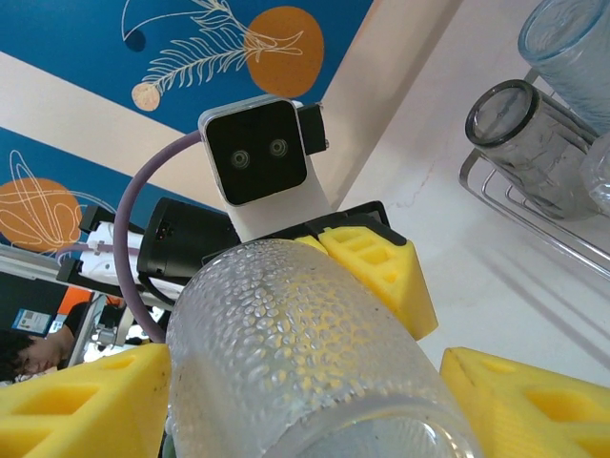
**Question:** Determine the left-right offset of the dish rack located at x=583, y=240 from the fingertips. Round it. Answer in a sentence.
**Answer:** Seen from the wrist camera, the dish rack is offset from the fingertips by 27cm right.

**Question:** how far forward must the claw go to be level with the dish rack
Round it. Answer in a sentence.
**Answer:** Only counting the approach direction, the dish rack is forward of the fingertip plane by 25cm.

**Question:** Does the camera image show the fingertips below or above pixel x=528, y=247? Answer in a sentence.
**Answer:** The fingertips appear below pixel x=528, y=247 in the camera image.

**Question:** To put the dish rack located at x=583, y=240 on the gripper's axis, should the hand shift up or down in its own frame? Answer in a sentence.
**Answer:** To aim directly at the dish rack located at x=583, y=240, the end effector must shift, in its own frame, down.

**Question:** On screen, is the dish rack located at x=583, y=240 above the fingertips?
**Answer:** Yes.

